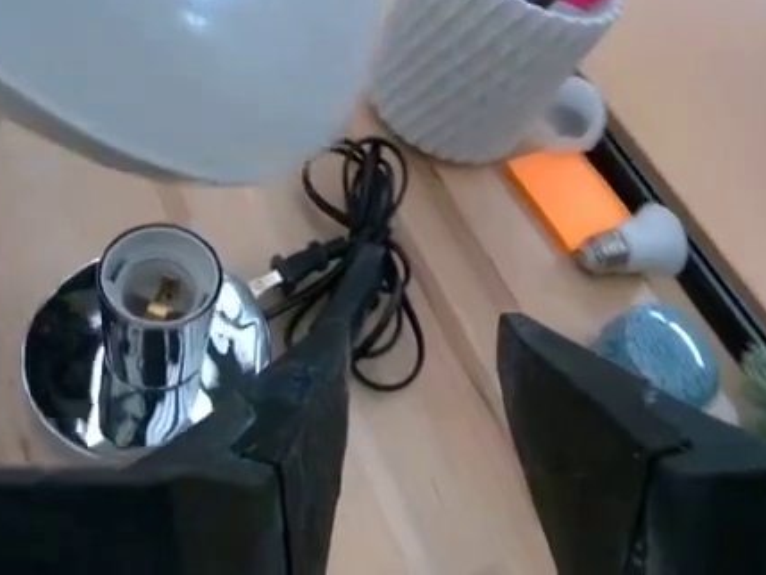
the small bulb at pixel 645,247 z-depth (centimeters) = 36.3
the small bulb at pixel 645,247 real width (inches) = 1.4
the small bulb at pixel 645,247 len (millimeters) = 58
